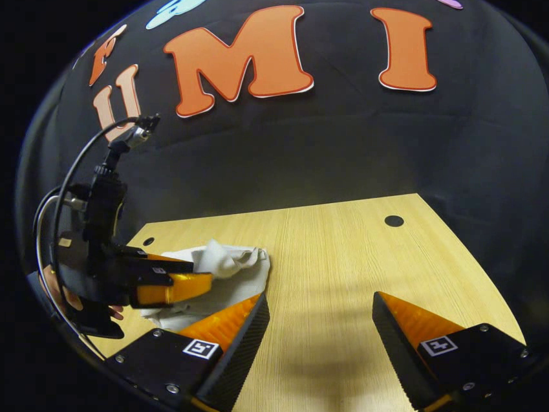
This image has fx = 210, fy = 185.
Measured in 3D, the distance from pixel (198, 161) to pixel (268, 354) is fifty-two centimetres.
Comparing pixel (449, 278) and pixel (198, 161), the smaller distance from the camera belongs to pixel (449, 278).
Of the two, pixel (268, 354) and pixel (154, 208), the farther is pixel (154, 208).
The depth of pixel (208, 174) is fifty-six centimetres.
